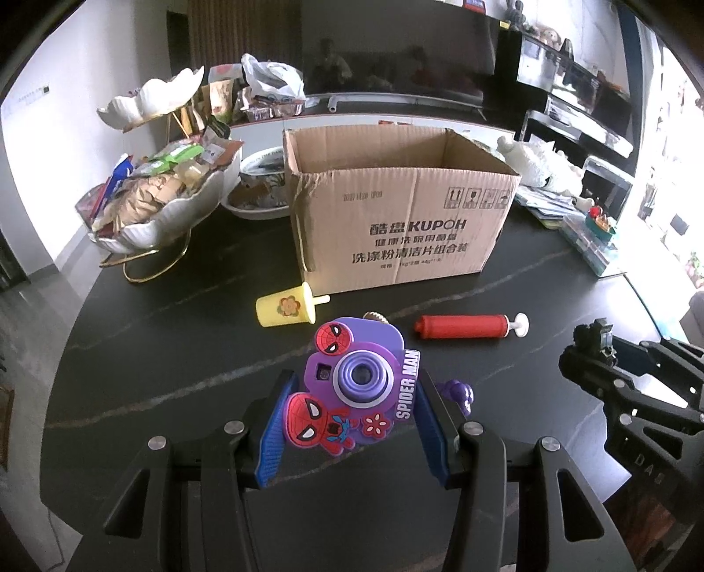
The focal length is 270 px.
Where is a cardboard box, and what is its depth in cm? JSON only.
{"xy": [387, 203], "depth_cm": 22.3}
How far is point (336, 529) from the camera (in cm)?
16.3
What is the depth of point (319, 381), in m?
0.11
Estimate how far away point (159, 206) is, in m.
0.25
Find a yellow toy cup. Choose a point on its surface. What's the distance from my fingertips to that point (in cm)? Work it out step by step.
Where the fingertips would meet: pixel (352, 377), depth ~ 13.1 cm
Yellow toy cup: pixel (294, 304), depth ~ 26.0 cm
Forward = object depth - fingertip depth = 26.0 - 13.1 = 12.9 cm
Right of the fingertips ~ -5.6 cm
Down from the fingertips ~ -3.6 cm
Straight-line distance = sqrt(forward**2 + right**2 + down**2) = sqrt(12.9**2 + (-5.6)**2 + (-3.6)**2) = 14.5 cm
